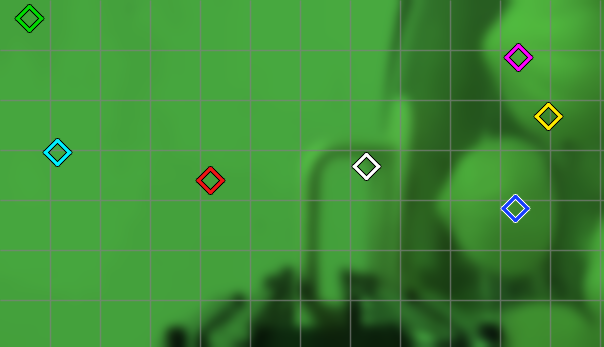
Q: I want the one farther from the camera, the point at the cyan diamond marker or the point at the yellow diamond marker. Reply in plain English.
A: The point at the cyan diamond marker, by depth.
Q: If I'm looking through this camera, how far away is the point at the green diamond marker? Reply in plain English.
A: That's 0.47 metres.
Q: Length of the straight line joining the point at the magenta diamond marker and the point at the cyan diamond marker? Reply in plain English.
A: 0.45 metres or so.
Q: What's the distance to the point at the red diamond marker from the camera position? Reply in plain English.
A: 0.50 metres or so.
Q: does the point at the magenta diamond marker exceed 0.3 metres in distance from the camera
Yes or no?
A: No
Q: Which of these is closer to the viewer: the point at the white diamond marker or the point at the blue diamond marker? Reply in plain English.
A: I'd say the point at the blue diamond marker.
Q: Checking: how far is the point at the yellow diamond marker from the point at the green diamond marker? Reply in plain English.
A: ~0.49 metres
